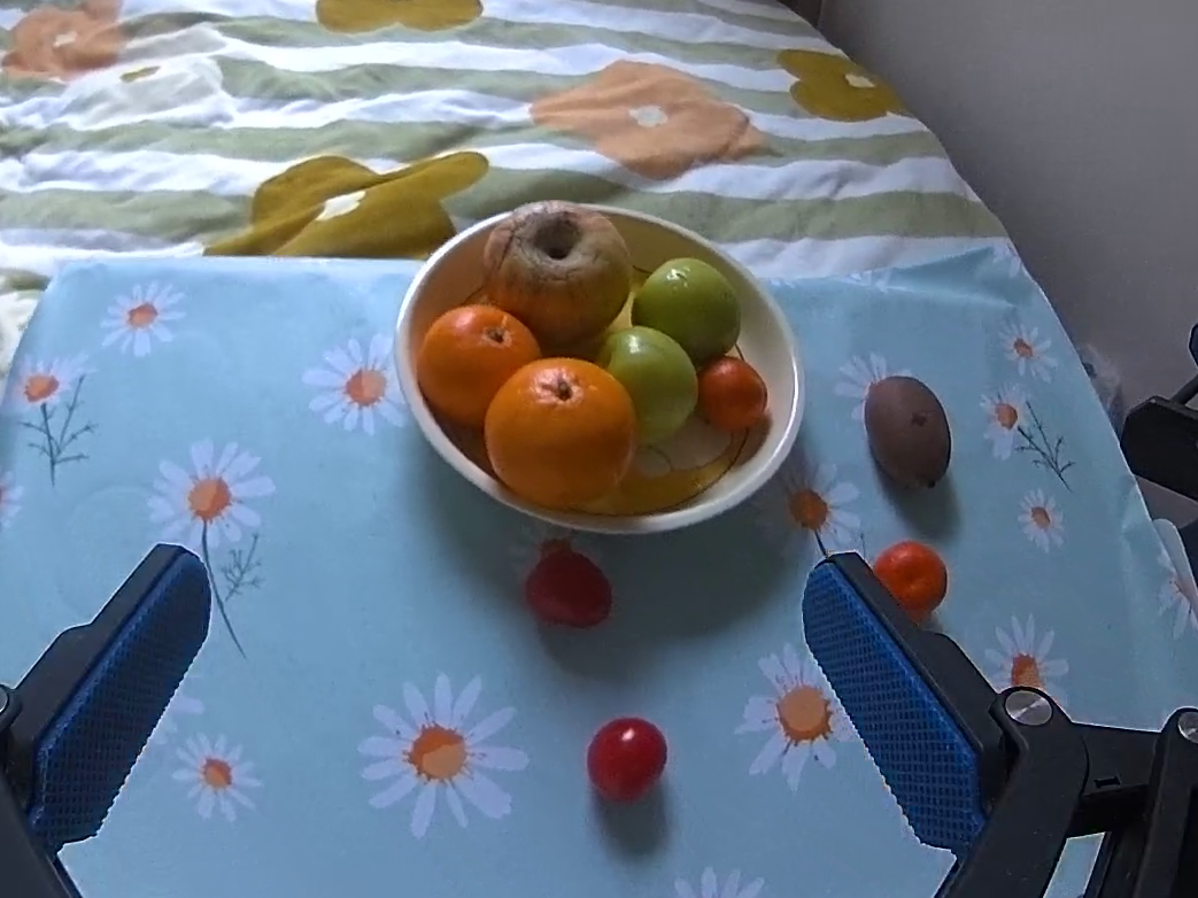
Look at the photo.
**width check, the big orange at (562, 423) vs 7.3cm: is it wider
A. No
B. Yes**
A. No

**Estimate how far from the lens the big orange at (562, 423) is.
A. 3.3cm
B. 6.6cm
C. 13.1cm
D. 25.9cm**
D. 25.9cm

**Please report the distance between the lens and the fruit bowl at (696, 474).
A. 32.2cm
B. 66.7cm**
A. 32.2cm

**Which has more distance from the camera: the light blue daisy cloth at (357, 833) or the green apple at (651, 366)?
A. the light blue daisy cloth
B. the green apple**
B. the green apple

